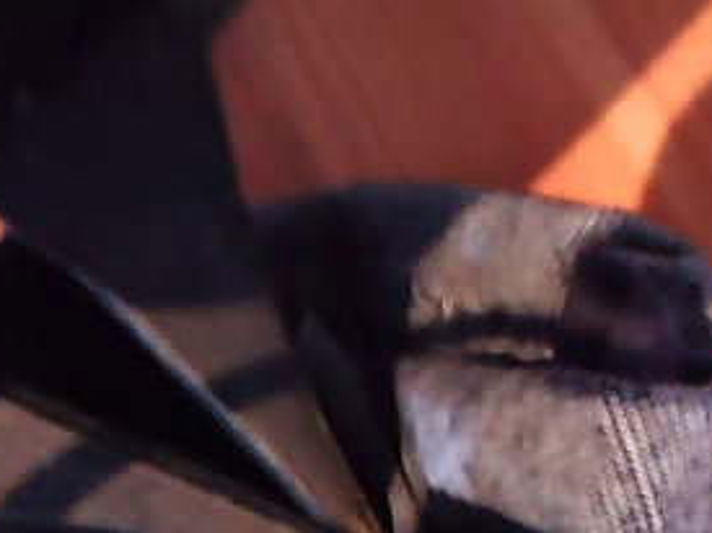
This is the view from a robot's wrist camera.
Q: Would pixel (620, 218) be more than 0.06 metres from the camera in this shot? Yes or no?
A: yes
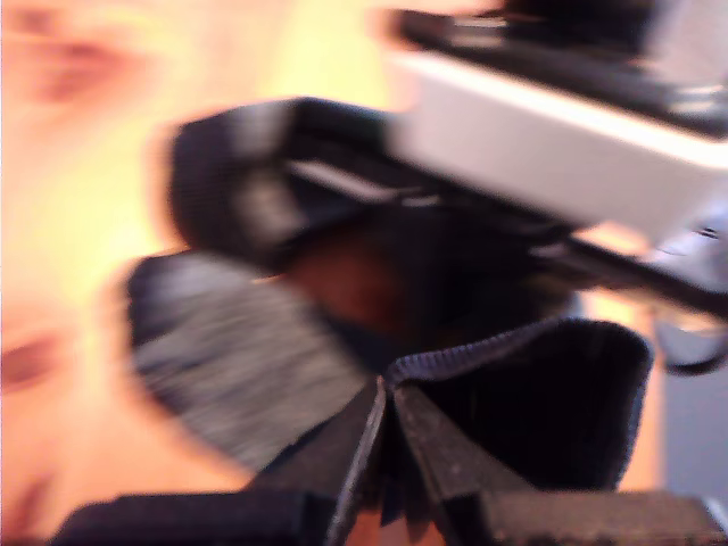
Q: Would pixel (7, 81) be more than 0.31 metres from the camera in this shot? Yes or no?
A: no
